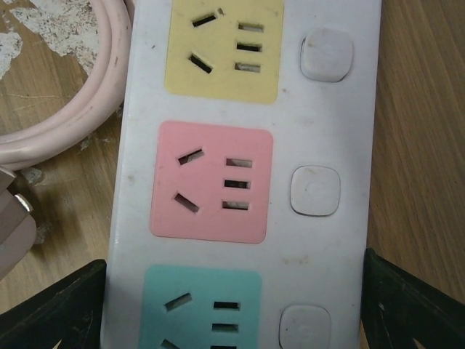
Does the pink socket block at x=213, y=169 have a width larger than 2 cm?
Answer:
Yes.
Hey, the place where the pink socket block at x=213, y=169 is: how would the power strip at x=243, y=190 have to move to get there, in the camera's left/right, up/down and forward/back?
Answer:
Left 0.8 cm / up 0.6 cm / back 0.0 cm.
